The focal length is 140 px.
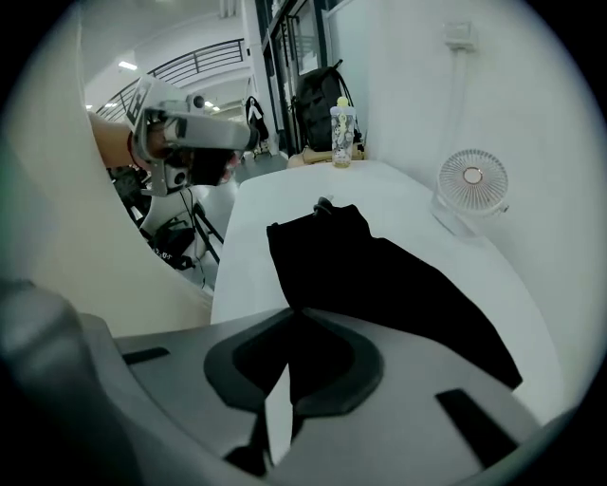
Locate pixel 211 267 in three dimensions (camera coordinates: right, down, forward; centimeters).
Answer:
(-79.4, 25.6, 115.7)

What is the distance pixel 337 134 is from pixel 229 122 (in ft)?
1.452

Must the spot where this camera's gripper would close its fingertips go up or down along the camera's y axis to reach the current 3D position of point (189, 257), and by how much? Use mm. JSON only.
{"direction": "down", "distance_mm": 49}

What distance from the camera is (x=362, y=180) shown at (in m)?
0.411

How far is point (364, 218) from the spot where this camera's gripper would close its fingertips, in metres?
0.239

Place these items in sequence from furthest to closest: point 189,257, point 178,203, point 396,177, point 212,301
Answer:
point 178,203, point 189,257, point 396,177, point 212,301

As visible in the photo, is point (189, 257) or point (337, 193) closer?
point (337, 193)

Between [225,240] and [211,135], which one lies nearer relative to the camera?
[211,135]

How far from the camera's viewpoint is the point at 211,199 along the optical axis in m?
2.220

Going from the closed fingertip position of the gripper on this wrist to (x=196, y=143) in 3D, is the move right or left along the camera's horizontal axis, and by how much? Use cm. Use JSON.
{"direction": "left", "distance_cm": 8.8}

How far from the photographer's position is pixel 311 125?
1.729 ft

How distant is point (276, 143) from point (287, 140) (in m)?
1.015

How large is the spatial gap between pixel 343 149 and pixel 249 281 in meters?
0.504

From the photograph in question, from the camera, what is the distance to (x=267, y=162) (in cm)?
320.3

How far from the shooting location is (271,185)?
437 mm

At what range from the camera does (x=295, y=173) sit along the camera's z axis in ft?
1.621

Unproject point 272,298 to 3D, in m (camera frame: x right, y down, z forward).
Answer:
(-0.038, 0.081, 0.184)

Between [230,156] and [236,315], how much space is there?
20.5 centimetres

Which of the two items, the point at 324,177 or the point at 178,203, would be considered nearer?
the point at 324,177

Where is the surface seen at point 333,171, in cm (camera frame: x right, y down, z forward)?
(11.8, -24.2, 47.8)

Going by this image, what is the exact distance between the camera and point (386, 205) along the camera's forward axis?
30.8 cm

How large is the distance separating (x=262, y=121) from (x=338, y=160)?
365.4cm

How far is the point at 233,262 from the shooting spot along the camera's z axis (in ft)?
0.773

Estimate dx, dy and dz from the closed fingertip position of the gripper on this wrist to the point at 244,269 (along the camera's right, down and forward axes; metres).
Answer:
(-0.085, -0.003, 0.117)

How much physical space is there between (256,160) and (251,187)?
3.717m

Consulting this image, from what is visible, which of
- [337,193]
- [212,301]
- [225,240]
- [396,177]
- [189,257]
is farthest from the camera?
[189,257]

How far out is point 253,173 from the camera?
2.812m
